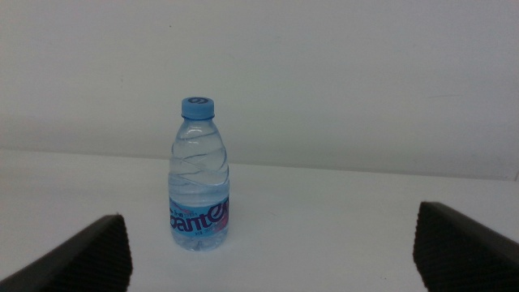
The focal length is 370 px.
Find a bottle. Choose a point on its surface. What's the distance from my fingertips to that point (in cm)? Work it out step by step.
Where the fingertips would meet: at (279, 243), depth ≈ 11.9 cm
Bottle: at (199, 167), depth ≈ 36.2 cm
Ahead = object depth - fingertip depth = 36.2 - 11.9 = 24.3 cm
Right of the fingertips ≈ -6.6 cm
Down from the fingertips ≈ -1.0 cm
Total distance = sqrt(ahead^2 + right^2 + down^2) = sqrt(24.3^2 + (-6.6)^2 + (-1.0)^2) = 25.2 cm
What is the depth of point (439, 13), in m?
0.548
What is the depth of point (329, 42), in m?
0.571
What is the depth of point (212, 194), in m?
0.376
